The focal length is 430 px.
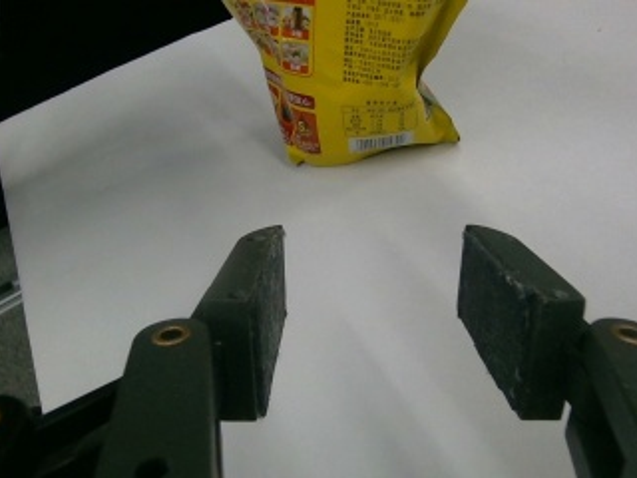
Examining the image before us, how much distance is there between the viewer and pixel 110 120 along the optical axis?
33.2cm

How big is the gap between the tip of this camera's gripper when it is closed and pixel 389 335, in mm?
77

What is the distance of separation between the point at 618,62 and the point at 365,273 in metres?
0.21

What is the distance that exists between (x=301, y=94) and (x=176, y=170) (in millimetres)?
109

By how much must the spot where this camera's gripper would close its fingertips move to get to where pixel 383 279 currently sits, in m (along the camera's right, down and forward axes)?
(0.015, 0.012, 0.084)

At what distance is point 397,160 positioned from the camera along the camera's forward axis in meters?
0.24

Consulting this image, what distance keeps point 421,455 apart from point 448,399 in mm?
22

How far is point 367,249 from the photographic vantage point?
208 millimetres

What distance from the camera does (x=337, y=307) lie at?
0.19 meters

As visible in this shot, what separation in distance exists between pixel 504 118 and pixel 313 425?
194 mm

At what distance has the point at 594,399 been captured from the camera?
6.4 cm

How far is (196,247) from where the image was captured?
0.23m

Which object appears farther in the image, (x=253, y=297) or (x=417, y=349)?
(x=417, y=349)

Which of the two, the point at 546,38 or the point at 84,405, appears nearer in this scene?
the point at 84,405

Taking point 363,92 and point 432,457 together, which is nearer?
point 432,457

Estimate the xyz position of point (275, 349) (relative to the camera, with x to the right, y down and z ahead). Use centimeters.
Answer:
(-0.9, 2.3, 8.9)

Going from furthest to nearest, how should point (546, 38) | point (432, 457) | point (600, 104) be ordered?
point (546, 38) > point (600, 104) > point (432, 457)

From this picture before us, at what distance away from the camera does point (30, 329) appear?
0.23m

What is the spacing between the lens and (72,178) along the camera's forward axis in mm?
298

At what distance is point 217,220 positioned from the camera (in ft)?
0.80

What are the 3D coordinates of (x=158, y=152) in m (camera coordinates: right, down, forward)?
(-0.107, -0.058, 0.294)

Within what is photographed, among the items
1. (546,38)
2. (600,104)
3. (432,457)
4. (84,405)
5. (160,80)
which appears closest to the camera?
(84,405)

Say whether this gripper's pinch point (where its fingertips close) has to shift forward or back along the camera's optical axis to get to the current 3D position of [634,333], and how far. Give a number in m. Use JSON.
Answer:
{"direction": "back", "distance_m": 0.046}

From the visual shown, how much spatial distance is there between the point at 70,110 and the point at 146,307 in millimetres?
224

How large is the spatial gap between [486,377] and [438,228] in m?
0.07

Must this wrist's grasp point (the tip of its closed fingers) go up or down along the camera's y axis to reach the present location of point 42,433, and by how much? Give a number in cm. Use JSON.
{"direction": "down", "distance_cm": 2.0}

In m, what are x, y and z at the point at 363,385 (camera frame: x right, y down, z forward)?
(0.018, 0.057, 0.169)
